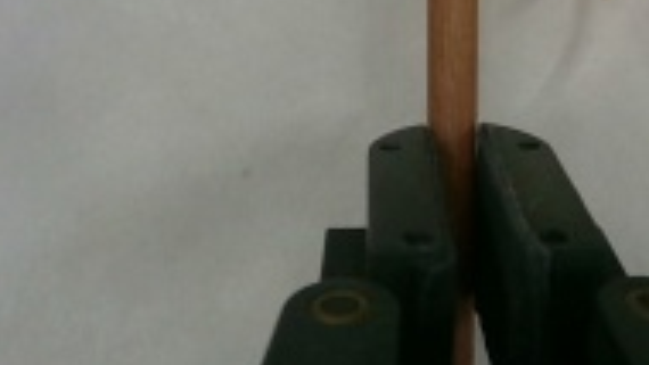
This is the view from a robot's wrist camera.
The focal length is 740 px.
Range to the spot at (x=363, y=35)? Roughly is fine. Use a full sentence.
The estimated depth of the spot at (x=363, y=35) from the camera is 12 centimeters.
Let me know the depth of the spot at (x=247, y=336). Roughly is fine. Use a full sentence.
From the viewpoint of this photo, the spot at (x=247, y=336) is 12 centimeters away.
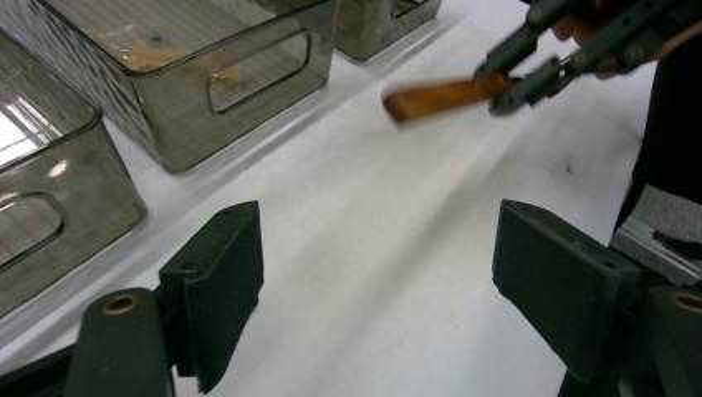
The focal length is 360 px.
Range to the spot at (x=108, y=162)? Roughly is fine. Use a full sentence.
The estimated depth of the spot at (x=108, y=162) from the camera is 16 centimeters.
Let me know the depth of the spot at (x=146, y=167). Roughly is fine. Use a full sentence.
From the viewpoint of this photo, the spot at (x=146, y=167) is 22 centimeters away.
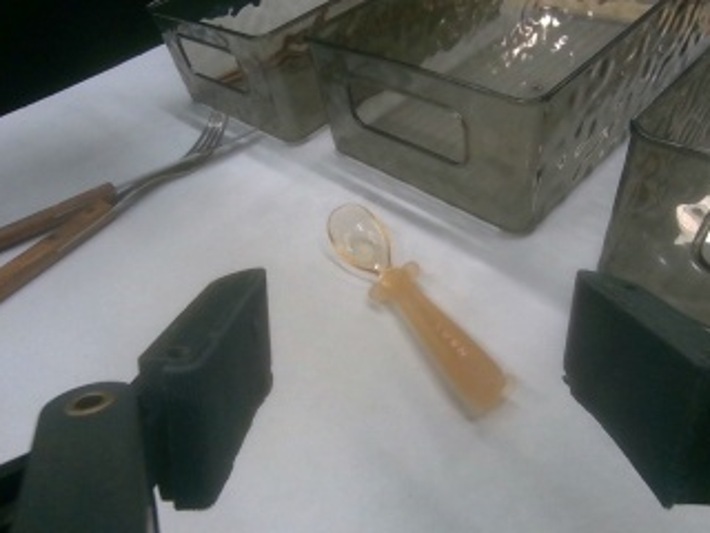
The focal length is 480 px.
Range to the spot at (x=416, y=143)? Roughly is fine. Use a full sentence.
The estimated depth of the spot at (x=416, y=143) from the camera is 27 centimeters.
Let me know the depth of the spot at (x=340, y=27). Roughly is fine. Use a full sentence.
From the viewpoint of this photo, the spot at (x=340, y=27) is 29 centimeters away.
